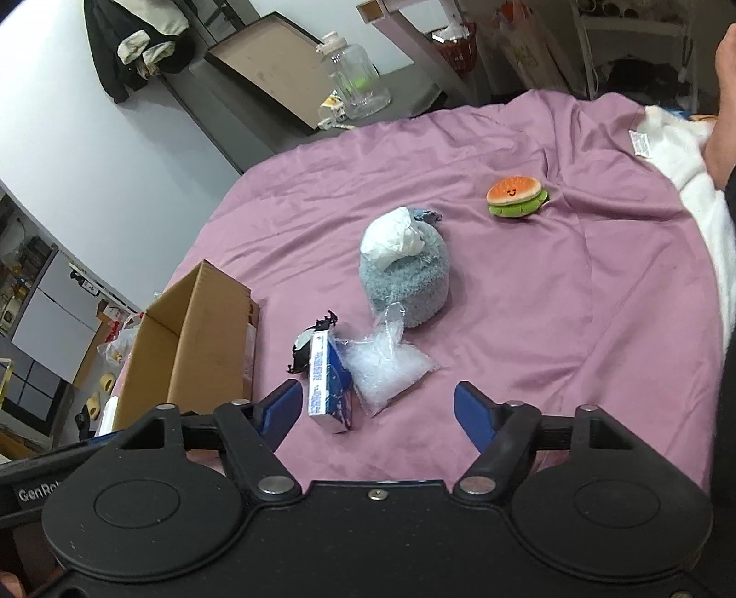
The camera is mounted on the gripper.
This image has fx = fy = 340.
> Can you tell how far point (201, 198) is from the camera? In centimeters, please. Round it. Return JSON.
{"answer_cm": 153}
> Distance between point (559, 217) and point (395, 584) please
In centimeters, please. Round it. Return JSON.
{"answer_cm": 33}
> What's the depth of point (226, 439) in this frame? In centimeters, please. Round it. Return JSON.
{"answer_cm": 7}
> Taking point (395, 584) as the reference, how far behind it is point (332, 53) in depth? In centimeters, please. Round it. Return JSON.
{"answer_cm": 58}
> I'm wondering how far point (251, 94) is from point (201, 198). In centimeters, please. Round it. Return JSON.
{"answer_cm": 96}
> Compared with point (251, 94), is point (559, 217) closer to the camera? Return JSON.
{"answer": true}
